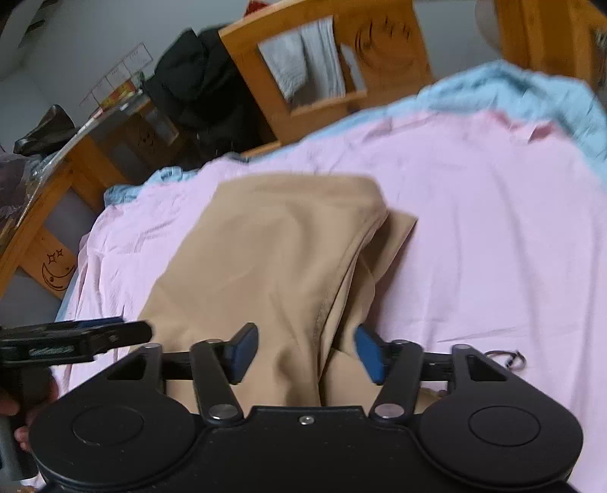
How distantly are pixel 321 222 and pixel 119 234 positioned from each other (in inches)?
19.32

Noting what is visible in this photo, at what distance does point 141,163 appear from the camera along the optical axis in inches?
31.03

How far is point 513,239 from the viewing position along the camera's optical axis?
0.709 feet

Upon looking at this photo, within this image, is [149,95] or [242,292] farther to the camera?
[149,95]

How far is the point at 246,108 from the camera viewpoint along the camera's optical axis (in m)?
0.77

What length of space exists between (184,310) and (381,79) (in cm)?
45.0

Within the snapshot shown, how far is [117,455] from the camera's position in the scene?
34 millimetres

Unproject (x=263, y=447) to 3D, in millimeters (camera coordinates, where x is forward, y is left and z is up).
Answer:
(46, 9, -37)

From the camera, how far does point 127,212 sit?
1.773ft

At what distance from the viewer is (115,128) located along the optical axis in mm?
677

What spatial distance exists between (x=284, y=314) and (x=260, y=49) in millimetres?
451

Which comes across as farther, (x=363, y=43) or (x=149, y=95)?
(x=149, y=95)

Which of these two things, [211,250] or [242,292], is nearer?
[242,292]

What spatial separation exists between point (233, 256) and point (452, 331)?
191 mm

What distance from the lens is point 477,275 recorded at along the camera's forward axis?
0.22 meters

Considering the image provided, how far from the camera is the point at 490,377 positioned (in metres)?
0.07

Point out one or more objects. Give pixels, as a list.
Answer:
- small dark hair tie (512, 358)

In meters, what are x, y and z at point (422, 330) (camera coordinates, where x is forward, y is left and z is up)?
(0.214, -0.092, -0.057)
